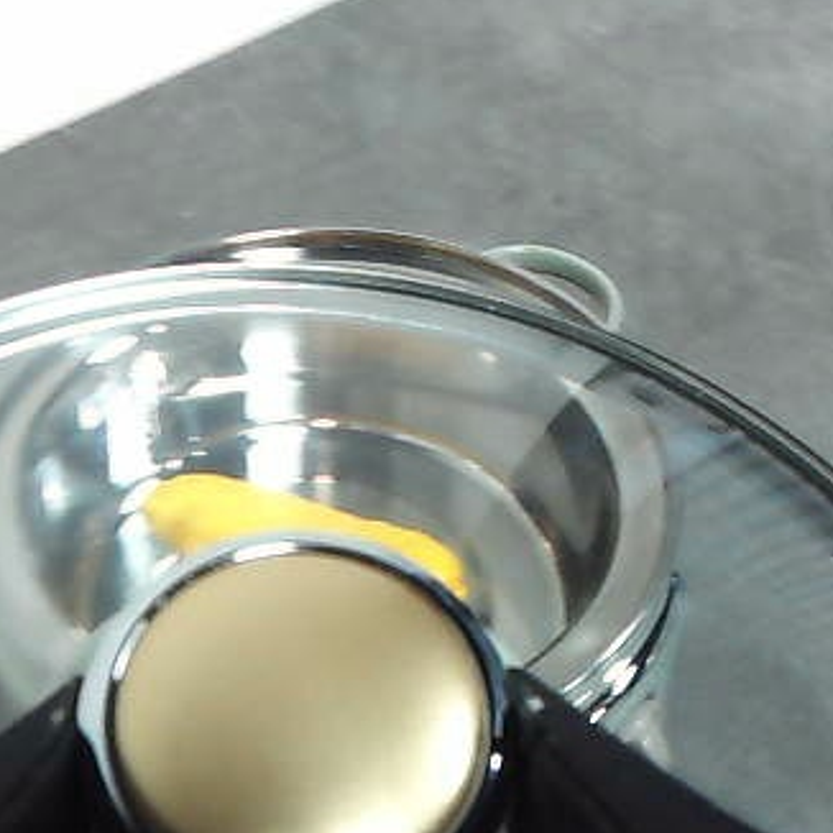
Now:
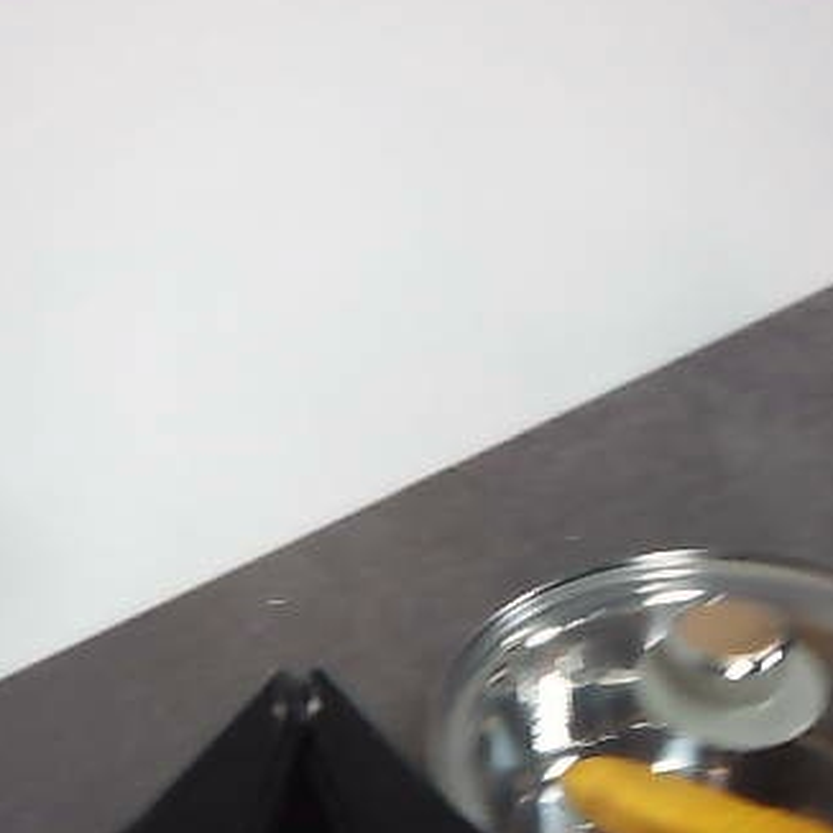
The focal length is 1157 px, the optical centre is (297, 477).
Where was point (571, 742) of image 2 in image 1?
[151, 465]
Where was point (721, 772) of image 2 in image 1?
[327, 481]
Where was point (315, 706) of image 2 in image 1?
on the gripper
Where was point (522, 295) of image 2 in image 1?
out of view
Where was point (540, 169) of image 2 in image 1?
out of view
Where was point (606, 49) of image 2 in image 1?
out of view
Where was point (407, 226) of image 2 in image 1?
out of view
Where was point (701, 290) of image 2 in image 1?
out of view
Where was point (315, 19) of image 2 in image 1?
out of view
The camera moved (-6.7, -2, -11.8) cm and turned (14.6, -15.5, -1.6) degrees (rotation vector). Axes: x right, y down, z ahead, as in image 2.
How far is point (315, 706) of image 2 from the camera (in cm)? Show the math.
In image 1: it moves with the camera, so can't triangulate
Depth ≈ 11.9 cm
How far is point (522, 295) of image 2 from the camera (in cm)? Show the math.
In image 1: out of view, so can't triangulate
Depth ≈ 91.1 cm
